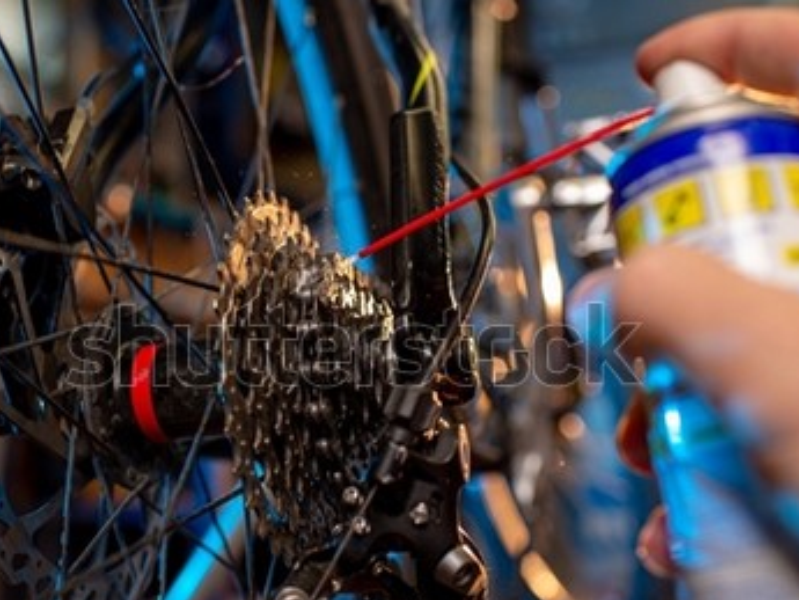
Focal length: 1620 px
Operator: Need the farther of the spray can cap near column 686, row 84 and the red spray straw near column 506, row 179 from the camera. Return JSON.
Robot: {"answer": "red spray straw"}
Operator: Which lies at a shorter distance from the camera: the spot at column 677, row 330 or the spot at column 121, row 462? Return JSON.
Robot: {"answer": "spot at column 677, row 330"}
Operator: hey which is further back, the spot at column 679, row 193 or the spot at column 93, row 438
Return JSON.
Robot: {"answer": "spot at column 93, row 438"}
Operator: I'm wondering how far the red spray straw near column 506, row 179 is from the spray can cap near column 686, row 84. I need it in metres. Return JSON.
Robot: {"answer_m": 0.088}
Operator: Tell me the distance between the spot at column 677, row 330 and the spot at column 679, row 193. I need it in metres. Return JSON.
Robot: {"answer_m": 0.052}
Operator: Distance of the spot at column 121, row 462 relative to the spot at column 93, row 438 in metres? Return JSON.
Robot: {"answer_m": 0.021}
